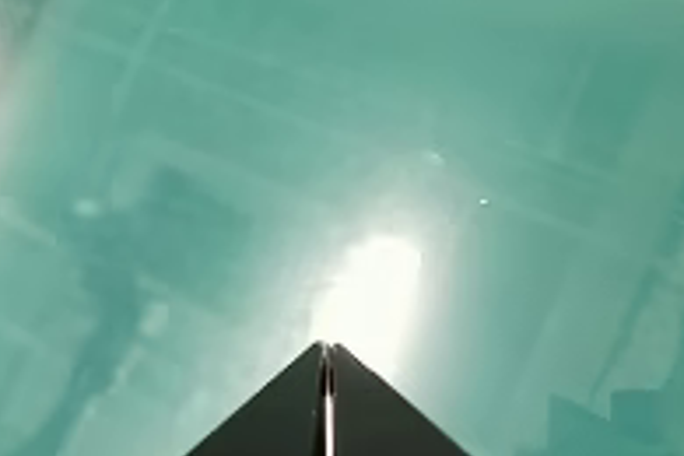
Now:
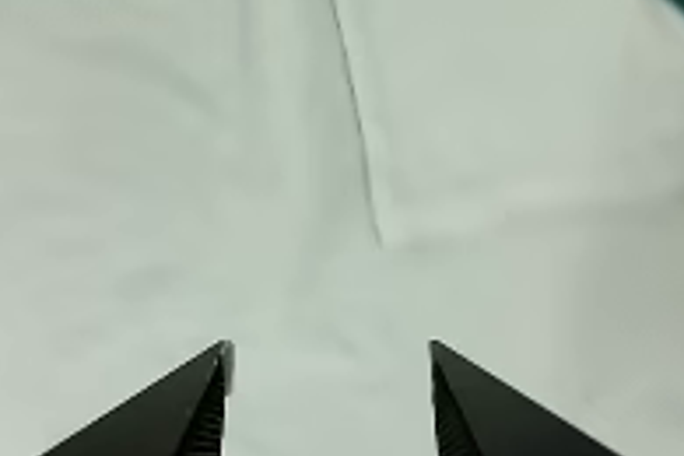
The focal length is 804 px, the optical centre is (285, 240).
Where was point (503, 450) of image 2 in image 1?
on the gripper
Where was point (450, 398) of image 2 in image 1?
on the gripper
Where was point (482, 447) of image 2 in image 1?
on the gripper
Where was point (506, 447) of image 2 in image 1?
on the gripper
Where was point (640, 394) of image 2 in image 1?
out of view
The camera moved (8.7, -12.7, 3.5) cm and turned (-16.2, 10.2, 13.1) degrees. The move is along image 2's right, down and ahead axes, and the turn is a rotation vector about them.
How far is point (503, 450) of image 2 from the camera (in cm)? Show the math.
Same point in image 1: it moves with the camera, so can't triangulate
Depth ~ 11.7 cm
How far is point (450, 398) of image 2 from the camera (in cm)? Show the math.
Same point in image 1: it moves with the camera, so can't triangulate
Depth ~ 14.3 cm
